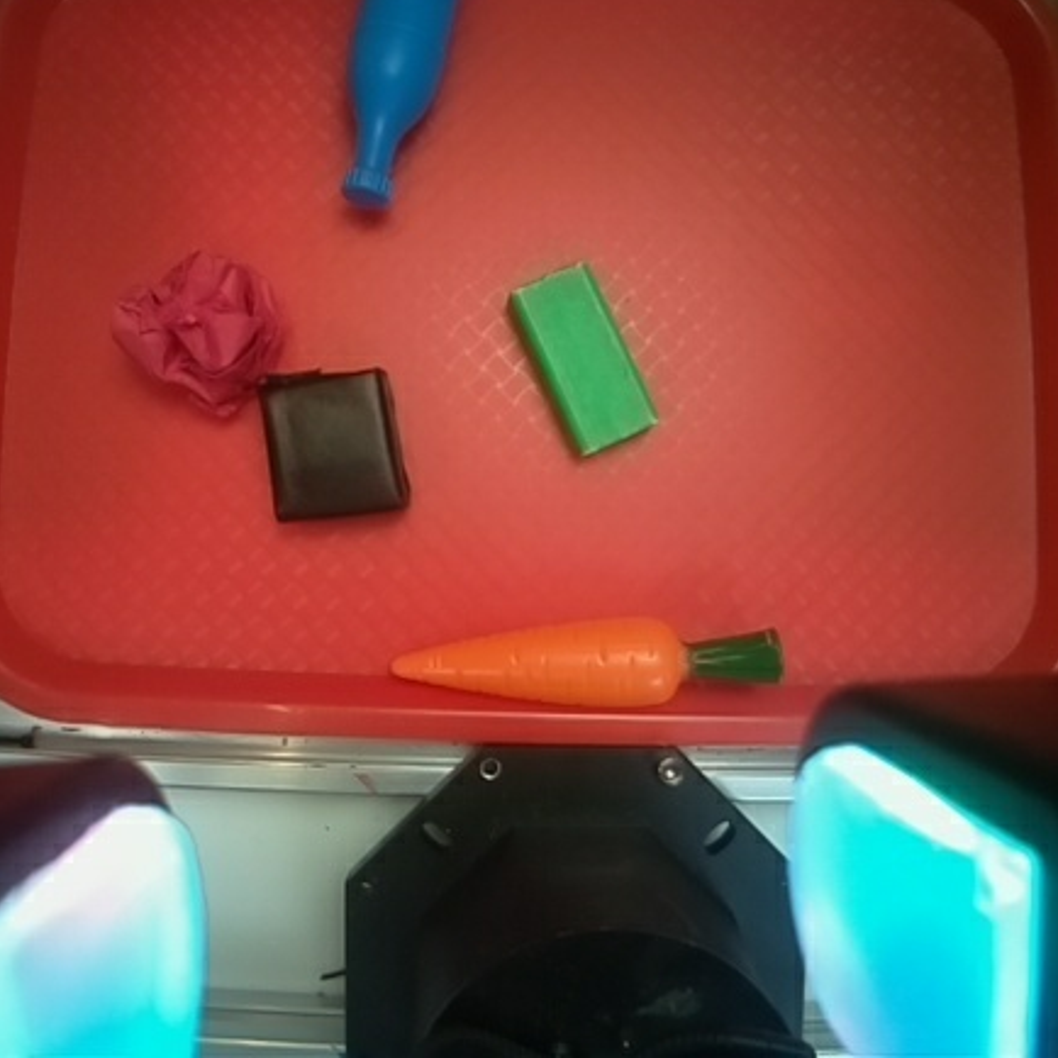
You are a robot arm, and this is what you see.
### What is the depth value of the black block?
25.3cm

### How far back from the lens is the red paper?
23.6cm

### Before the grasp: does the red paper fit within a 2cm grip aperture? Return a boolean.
false

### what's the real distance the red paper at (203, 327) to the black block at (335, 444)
5.2cm

